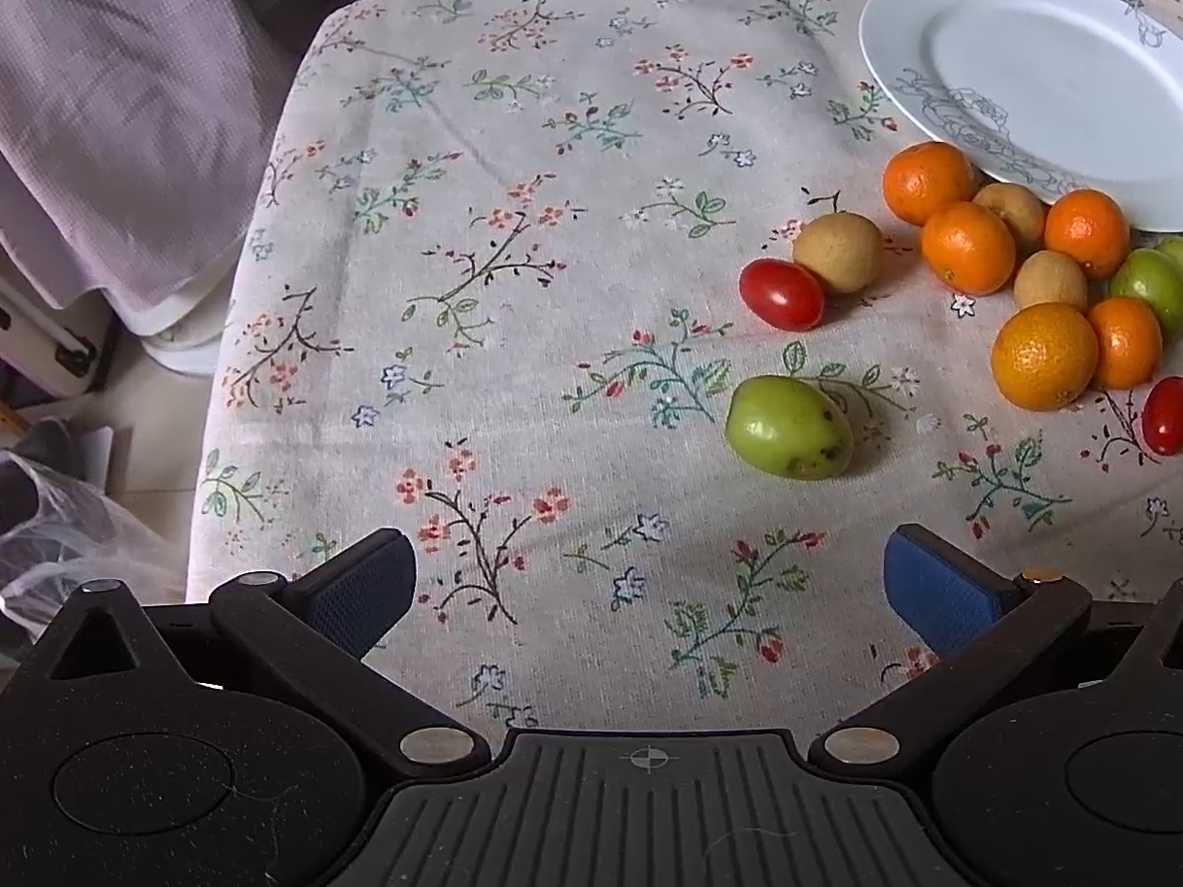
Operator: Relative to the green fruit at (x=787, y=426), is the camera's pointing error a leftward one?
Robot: Yes
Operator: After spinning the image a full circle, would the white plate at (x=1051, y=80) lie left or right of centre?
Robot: Right
